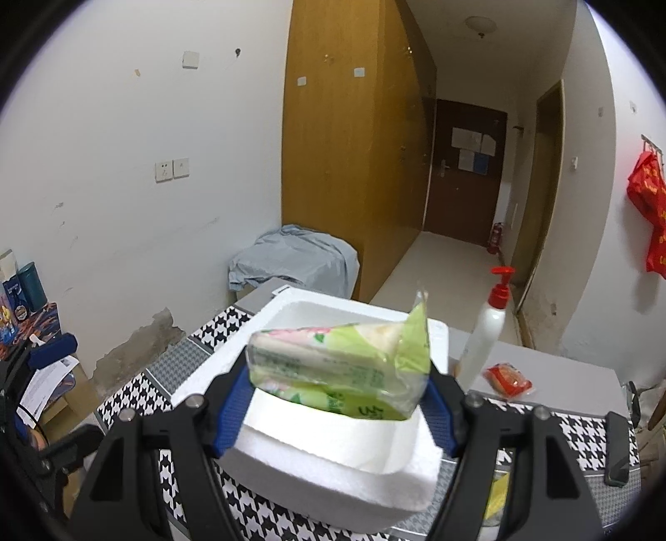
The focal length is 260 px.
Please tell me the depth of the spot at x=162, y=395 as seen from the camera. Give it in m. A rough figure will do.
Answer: 0.29 meters.
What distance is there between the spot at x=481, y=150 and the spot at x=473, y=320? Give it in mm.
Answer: 2550 millimeters.
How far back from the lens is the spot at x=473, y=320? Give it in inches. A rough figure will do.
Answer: 69 inches.
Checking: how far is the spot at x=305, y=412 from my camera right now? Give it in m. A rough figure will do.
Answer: 0.28 meters.
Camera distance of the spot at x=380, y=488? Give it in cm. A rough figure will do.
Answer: 10 centimeters.
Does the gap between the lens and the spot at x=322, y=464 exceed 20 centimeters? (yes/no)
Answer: No.
